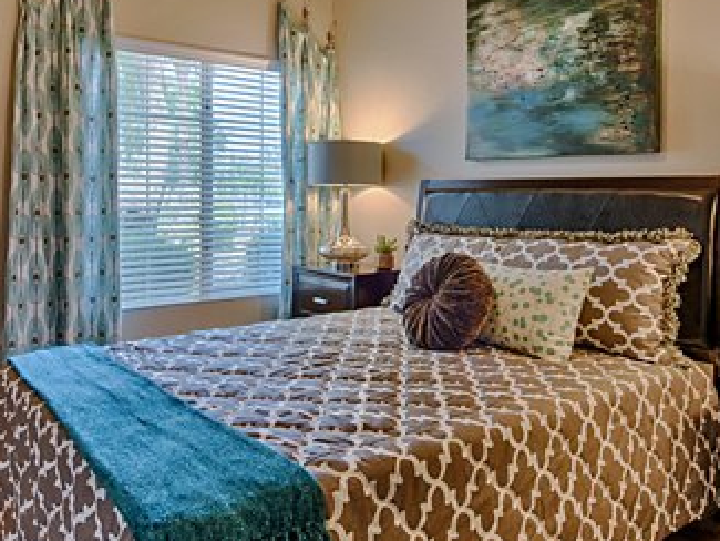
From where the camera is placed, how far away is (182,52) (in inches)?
152

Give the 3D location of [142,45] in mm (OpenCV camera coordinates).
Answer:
(-1269, -1313, 3687)

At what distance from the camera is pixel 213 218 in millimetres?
4105

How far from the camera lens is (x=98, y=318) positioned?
3573 millimetres

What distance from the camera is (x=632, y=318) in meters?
2.38

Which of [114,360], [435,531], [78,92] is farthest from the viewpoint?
[78,92]

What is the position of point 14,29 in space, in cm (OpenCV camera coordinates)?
(-179, -125, 325)

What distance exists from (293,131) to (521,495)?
306cm

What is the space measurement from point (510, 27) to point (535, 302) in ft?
5.28

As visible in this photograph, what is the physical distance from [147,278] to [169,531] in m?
2.87

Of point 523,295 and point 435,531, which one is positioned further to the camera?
point 523,295

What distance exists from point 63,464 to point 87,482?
182 millimetres

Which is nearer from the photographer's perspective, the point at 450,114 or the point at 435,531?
the point at 435,531

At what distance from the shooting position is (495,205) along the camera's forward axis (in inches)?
128

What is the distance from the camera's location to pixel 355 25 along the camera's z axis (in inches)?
171

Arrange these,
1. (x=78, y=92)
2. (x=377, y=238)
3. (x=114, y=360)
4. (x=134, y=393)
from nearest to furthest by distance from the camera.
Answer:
(x=134, y=393)
(x=114, y=360)
(x=78, y=92)
(x=377, y=238)

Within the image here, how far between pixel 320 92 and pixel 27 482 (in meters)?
3.23

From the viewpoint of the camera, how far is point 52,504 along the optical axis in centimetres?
160

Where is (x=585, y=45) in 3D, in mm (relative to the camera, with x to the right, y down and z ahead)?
(1030, -1031, 2945)

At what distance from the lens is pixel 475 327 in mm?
2391

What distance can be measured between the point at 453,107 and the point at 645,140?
120 cm

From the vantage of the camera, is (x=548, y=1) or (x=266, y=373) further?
(x=548, y=1)

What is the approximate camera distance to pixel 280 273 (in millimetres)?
4378
